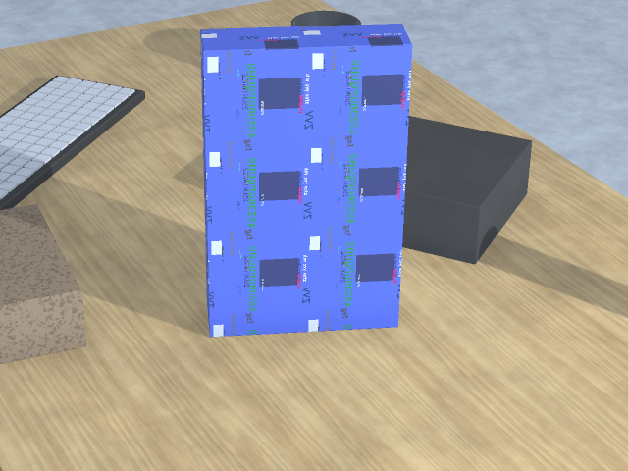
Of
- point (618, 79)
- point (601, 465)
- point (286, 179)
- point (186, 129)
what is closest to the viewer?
point (601, 465)

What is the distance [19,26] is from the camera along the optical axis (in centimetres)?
423.5

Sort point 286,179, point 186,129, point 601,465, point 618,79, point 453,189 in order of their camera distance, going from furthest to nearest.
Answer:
1. point 618,79
2. point 186,129
3. point 453,189
4. point 286,179
5. point 601,465

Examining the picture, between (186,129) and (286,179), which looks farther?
(186,129)

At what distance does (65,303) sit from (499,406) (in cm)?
41.3

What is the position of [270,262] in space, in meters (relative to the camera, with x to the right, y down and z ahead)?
(-0.041, 0.025, 1.406)

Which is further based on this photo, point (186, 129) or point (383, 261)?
point (186, 129)

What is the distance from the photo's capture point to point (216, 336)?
144.0 centimetres

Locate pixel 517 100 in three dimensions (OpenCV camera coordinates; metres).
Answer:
(0.524, -0.347, 3.835)

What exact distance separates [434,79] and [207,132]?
2.347ft

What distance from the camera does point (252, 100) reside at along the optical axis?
4.338 ft

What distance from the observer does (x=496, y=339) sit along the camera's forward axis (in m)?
1.45

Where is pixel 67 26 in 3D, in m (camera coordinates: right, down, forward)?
(-0.701, -0.593, 4.233)

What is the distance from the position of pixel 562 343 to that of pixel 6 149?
27.89 inches

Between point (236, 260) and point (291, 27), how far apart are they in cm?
22.5

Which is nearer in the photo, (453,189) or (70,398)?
(70,398)

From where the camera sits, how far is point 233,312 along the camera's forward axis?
142.9 cm

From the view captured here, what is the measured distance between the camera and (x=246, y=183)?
1.36 meters

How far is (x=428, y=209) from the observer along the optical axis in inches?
61.46

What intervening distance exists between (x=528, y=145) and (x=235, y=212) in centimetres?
43.2

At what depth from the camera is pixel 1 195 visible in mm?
1650

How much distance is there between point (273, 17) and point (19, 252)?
2.747ft

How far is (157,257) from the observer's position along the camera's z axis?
1.57 meters
